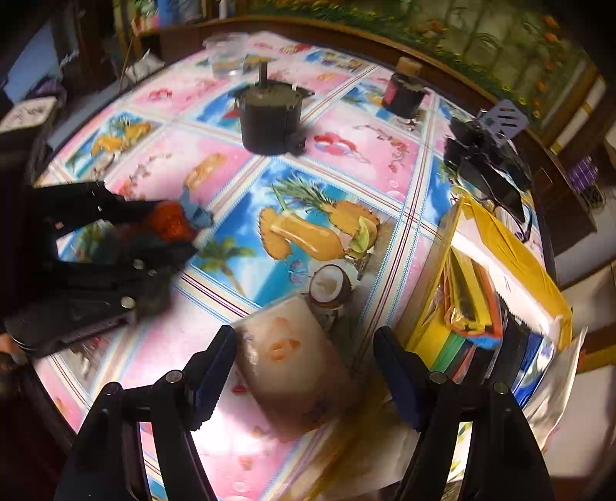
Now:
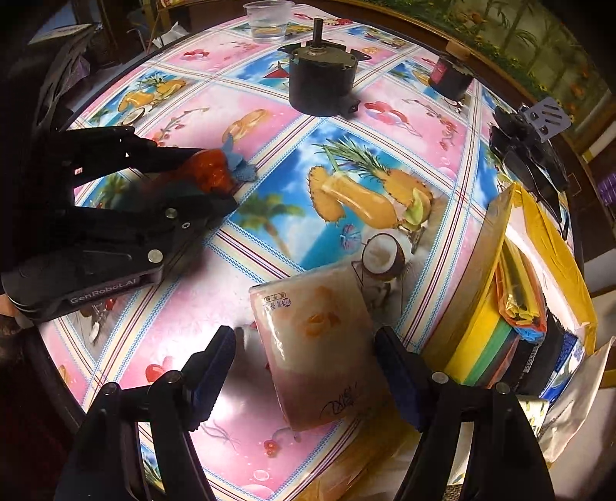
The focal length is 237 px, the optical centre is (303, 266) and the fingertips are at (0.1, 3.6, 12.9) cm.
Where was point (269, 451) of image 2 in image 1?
[244, 464]
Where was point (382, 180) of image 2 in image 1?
[328, 213]
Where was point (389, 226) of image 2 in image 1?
[335, 256]
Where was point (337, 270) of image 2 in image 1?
[291, 301]
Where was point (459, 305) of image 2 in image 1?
[407, 322]
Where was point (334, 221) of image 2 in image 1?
[282, 259]
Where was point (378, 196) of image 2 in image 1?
[324, 229]
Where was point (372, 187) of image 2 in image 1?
[319, 221]
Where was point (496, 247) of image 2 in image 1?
[439, 265]
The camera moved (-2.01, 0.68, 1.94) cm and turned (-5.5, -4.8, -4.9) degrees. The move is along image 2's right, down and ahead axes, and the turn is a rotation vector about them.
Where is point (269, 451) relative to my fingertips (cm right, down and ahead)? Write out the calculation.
Match in image 1: (244, 464)
Lens distortion: too large to triangulate
Estimated depth ~ 11.0 cm
Right of the camera ~ -2.1 cm
Down from the camera ~ 11.2 cm
Offset = (right, down, depth) - fingertips = (-2.1, 11.2, 11.0) - (0.1, 3.6, 12.9) = (-2.2, 7.6, -1.9) cm
Is that point where the fingertips would close? no
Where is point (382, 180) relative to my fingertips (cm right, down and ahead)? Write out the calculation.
Match in image 1: (328, 213)
Lens distortion: too large to triangulate
Estimated depth ~ 16.9 cm
Right of the camera ~ 6.2 cm
Down from the camera ~ -6.7 cm
Offset = (right, down, depth) - fingertips = (6.2, -6.7, 16.9) - (0.1, 3.6, 12.9) = (6.1, -10.3, 4.0) cm
Is that point where the fingertips would close? no
